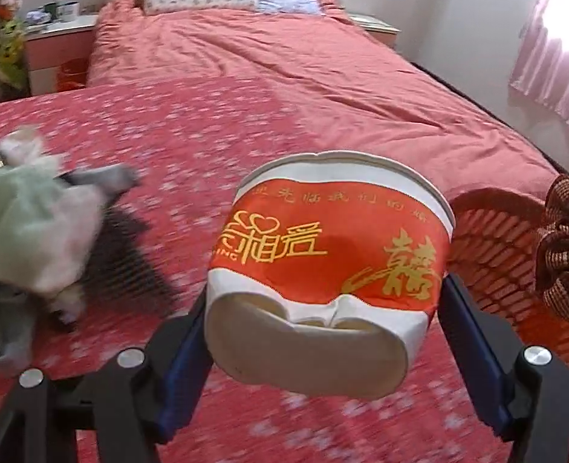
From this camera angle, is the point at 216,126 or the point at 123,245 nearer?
the point at 123,245

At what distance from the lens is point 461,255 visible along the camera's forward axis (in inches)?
18.00

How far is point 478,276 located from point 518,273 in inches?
2.34

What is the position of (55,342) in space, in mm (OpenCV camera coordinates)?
(-144, 71, 193)

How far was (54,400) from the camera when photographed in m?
0.067

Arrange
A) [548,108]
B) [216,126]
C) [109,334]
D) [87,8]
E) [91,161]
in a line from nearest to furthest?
1. [109,334]
2. [91,161]
3. [216,126]
4. [87,8]
5. [548,108]

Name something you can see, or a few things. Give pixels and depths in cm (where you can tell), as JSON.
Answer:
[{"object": "pink bed", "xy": [278, 83]}, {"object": "basket", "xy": [502, 234], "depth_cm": 42.9}]

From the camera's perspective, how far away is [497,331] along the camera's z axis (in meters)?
0.080

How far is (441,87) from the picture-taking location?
54.82 inches

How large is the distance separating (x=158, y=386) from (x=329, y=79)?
4.266ft

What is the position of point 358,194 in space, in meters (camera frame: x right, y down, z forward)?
(0.022, -0.011, 0.108)

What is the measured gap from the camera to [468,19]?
7.596 feet

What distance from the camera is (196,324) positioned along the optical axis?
3.78 inches

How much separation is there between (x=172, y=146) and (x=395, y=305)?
0.320 meters

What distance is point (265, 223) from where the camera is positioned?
0.106 metres

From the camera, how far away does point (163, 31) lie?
138.4cm

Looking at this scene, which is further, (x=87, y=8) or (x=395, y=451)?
(x=87, y=8)

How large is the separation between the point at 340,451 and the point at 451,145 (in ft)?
3.238
